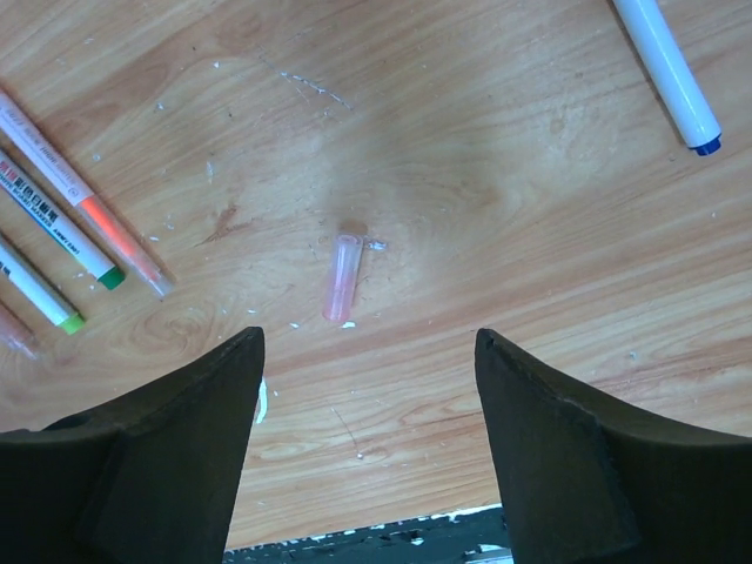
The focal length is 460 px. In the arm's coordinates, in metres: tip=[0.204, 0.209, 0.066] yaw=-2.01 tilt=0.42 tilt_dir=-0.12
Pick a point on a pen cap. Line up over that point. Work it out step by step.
Pen cap: at (348, 246)
Going straight down, the gripper lands at: (375, 267)
Error right in the image: about -0.012 m
Error up in the image: about 0.009 m
Image right, in the arm's axes = (cos(yaw), sin(yaw)) = (cos(-2.01), sin(-2.01)) = (-0.425, -0.905)
Image up, in the arm's axes = (-sin(yaw), cos(yaw)) = (0.905, -0.425)
Move = error right * image right + error up * image up = -0.012 * (-0.425, -0.905) + 0.009 * (0.905, -0.425) = (0.013, 0.007) m
Goal = tip + move = (0.204, 0.209) + (0.013, 0.007) = (0.217, 0.216) m
Length of the move = sqrt(0.013^2 + 0.007^2) = 0.015 m
Lined up to begin with (within 0.02 m)? 0.015 < 0.02, so yes
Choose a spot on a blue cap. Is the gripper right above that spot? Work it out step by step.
Blue cap: at (706, 149)
Going straight down, the gripper lands at: (375, 267)
Error right in the image: about 0.113 m
Error up in the image: about 0.055 m
Image right, in the arm's axes = (cos(yaw), sin(yaw)) = (cos(-2.01), sin(-2.01)) = (-0.425, -0.905)
Image up, in the arm's axes = (-sin(yaw), cos(yaw)) = (0.905, -0.425)
Move = error right * image right + error up * image up = 0.113 * (-0.425, -0.905) + 0.055 * (0.905, -0.425) = (0.002, -0.126) m
Goal = tip + move = (0.204, 0.209) + (0.002, -0.126) = (0.206, 0.083) m
Length of the move = sqrt(0.002^2 + (-0.126)^2) = 0.126 m
Lined up (within 0.02 m)? 0.126 >= 0.02, so no
